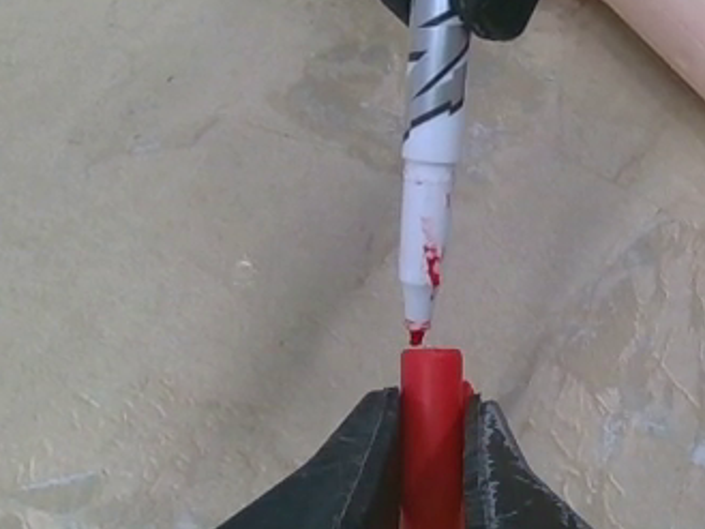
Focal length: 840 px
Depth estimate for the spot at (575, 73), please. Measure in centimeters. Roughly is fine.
31 cm.

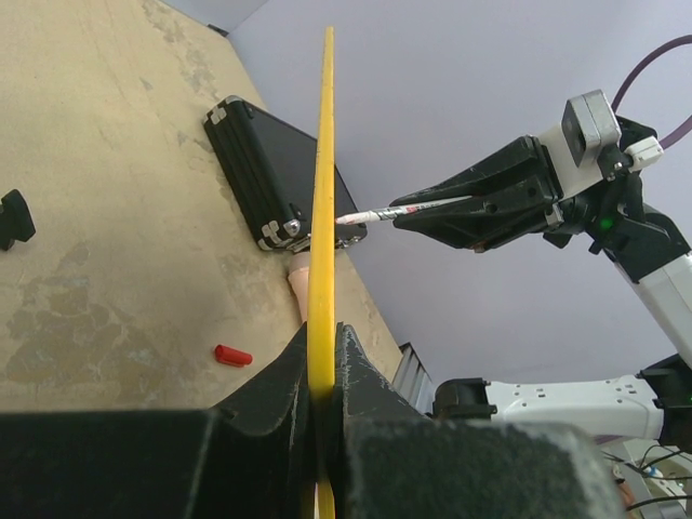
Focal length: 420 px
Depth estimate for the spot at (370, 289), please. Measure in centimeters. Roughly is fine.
86 cm.

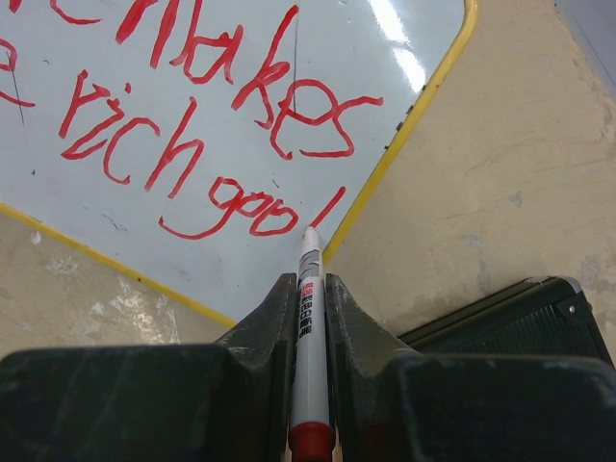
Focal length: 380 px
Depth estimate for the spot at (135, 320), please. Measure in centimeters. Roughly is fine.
31 cm.

